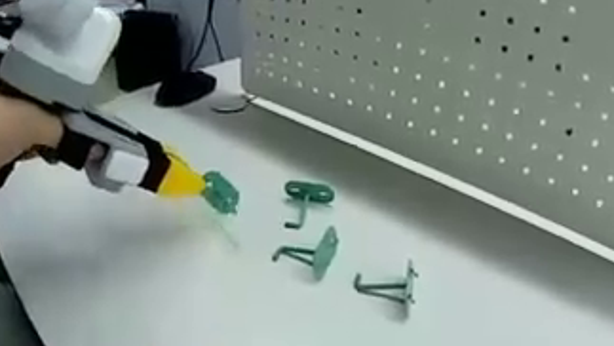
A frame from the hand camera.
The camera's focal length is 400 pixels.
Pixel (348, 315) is 0.0 cm above the table.
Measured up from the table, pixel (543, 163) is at 6.4 cm.
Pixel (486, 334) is 0.0 cm above the table.
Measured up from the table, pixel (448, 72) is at 11.6 cm.
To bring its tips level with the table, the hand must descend 10.3 cm.
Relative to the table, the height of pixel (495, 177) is 3.0 cm.
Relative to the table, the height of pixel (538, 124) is 9.7 cm.
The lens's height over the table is 21.8 cm.
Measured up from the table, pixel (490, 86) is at 11.5 cm.
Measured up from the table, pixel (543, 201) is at 2.7 cm.
